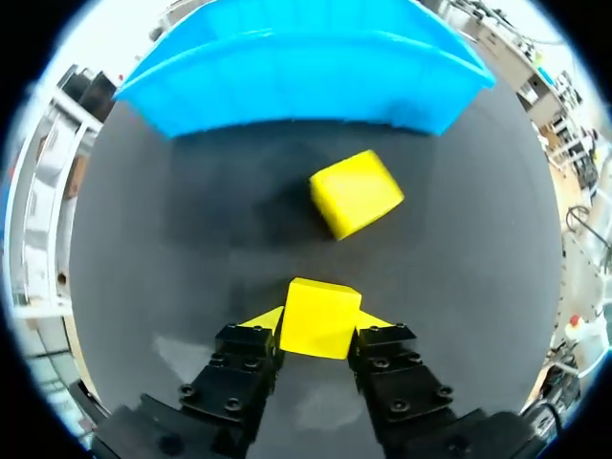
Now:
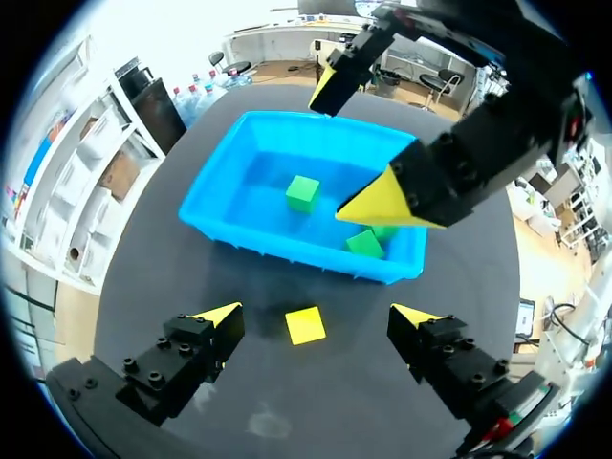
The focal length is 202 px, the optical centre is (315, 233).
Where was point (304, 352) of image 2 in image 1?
[359, 259]
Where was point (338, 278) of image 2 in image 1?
[371, 130]
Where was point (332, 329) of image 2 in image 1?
hidden
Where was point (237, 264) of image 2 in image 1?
[208, 153]
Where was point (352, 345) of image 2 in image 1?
[428, 227]
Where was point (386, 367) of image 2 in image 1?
[476, 255]
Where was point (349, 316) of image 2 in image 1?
[408, 180]
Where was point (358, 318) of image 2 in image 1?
[421, 183]
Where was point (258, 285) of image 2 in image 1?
[247, 168]
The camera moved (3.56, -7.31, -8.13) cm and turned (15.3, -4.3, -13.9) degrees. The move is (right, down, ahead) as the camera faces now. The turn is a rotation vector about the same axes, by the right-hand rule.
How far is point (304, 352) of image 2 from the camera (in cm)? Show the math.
Same point in image 1: (359, 259)
Lens distortion: too large to triangulate
Depth by eye ≈ 18.0 cm
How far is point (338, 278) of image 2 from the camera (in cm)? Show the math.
Same point in image 1: (371, 130)
Lens distortion: too large to triangulate
Depth by eye ≈ 21.1 cm
